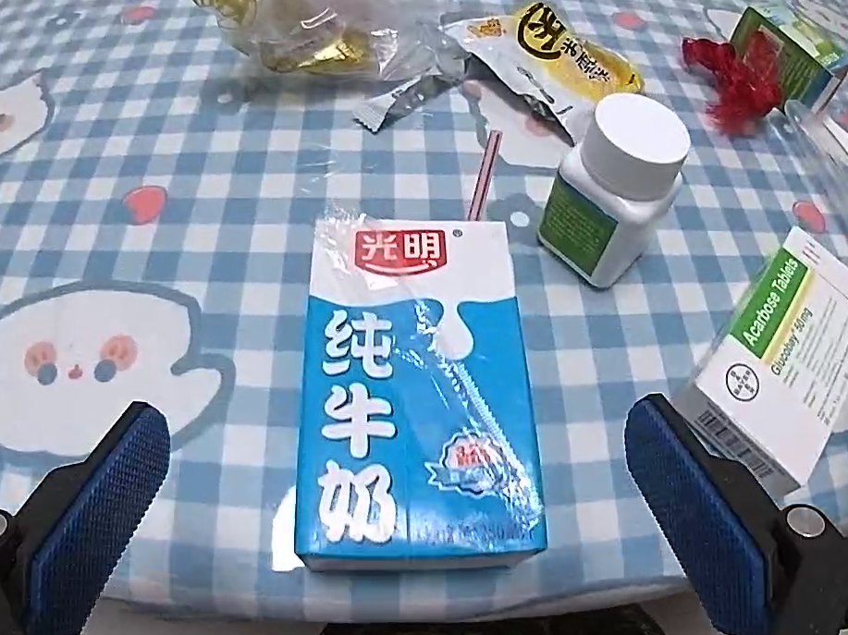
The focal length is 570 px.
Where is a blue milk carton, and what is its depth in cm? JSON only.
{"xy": [418, 393], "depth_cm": 15.3}
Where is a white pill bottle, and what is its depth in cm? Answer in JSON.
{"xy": [613, 192], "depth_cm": 18.9}
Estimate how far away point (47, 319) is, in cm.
20.7
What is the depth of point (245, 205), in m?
0.245
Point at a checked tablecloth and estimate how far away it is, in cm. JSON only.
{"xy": [123, 238], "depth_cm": 23.2}
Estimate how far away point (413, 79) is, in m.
0.282
